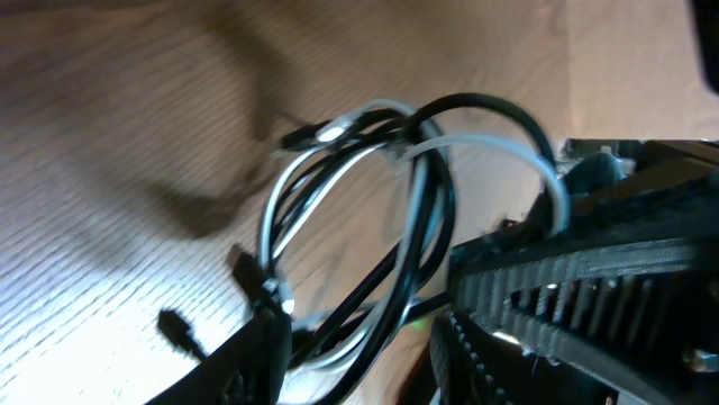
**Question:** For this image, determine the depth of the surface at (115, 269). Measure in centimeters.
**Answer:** It's about 16.5 cm away.

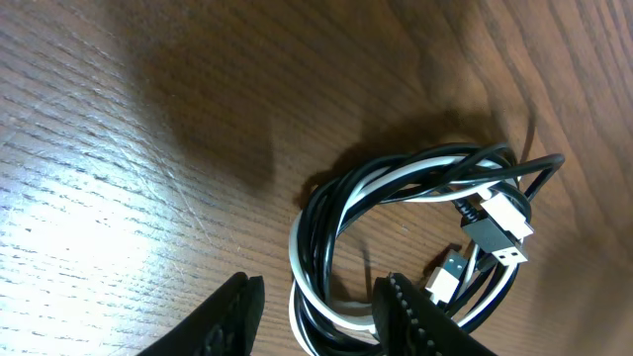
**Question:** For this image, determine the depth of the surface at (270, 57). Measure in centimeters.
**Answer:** It's about 10.0 cm away.

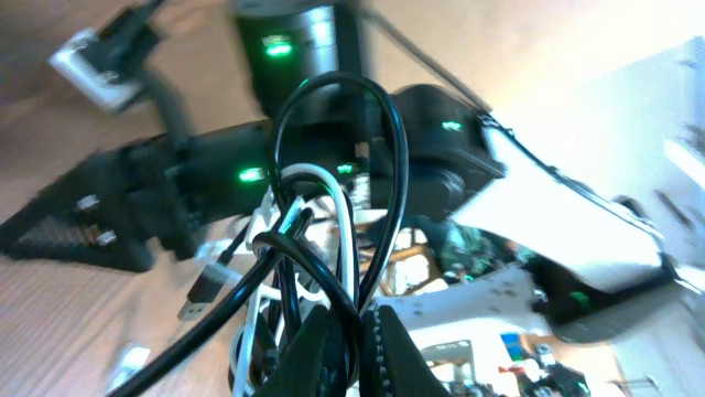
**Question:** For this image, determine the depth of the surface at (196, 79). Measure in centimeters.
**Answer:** It's about 55.3 cm away.

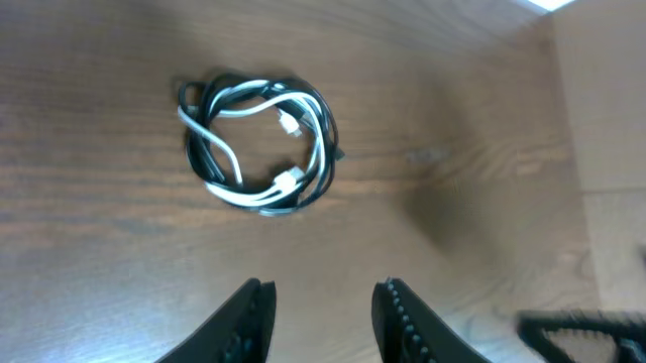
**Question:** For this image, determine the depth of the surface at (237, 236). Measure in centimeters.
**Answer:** It's about 27.8 cm away.

